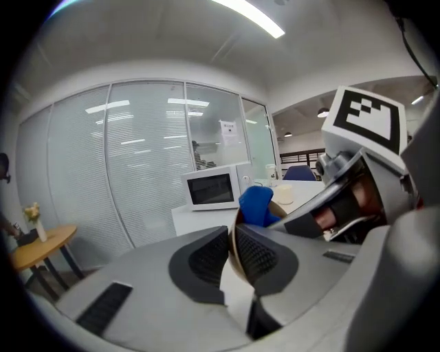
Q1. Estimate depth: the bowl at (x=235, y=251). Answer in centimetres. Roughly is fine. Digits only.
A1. 9

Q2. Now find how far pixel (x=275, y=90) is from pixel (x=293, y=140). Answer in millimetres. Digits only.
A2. 1810

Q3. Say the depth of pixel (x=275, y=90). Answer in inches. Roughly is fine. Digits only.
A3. 85

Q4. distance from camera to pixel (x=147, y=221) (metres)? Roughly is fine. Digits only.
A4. 1.00

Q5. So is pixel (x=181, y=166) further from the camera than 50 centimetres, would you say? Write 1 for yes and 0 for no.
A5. 1

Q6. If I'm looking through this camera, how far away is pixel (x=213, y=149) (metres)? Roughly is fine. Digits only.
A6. 1.50

